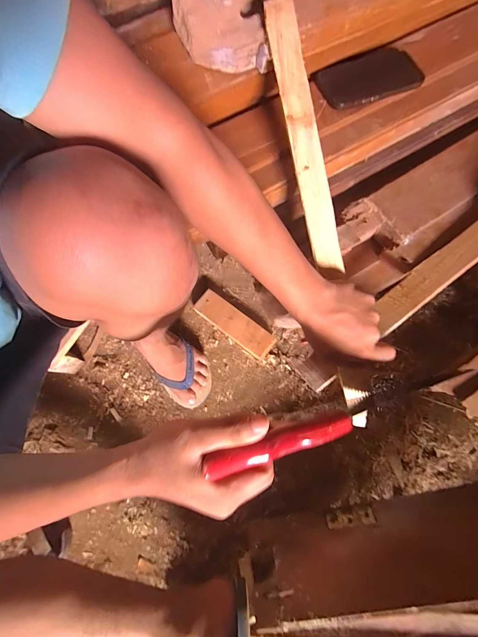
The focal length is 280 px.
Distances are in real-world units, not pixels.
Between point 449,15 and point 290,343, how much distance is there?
2.072 ft

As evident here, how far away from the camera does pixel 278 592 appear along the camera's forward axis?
39.4cm

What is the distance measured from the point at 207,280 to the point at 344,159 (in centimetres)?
37.5

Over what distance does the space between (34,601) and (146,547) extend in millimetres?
225

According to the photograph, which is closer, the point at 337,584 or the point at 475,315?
the point at 337,584

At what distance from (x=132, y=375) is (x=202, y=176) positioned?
1.657 feet

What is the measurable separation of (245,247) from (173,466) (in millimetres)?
200

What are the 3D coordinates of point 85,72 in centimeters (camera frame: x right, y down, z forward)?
(-9.3, -14.7, 17.8)

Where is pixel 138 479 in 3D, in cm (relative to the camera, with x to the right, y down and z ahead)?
(-7.5, 12.1, 20.2)

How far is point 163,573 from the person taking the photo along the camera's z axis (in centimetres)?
50.6

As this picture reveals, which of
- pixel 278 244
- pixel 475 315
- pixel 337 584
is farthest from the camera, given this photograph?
pixel 475 315

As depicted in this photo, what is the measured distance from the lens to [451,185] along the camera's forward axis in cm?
46.4

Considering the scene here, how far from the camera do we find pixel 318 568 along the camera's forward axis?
40.4cm

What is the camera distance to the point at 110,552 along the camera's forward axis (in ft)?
1.696

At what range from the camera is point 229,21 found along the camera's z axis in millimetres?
342

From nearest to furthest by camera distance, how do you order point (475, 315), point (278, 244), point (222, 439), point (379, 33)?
point (222, 439)
point (278, 244)
point (379, 33)
point (475, 315)

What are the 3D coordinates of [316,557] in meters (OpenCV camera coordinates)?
(0.119, 0.373, 0.417)

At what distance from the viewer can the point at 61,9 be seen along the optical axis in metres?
0.159

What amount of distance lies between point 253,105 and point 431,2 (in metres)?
0.282

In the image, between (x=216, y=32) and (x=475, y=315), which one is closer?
(x=216, y=32)

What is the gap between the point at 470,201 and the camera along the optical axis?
1.511 ft

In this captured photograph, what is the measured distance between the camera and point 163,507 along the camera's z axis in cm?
53.1

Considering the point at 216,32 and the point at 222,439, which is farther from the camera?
the point at 216,32
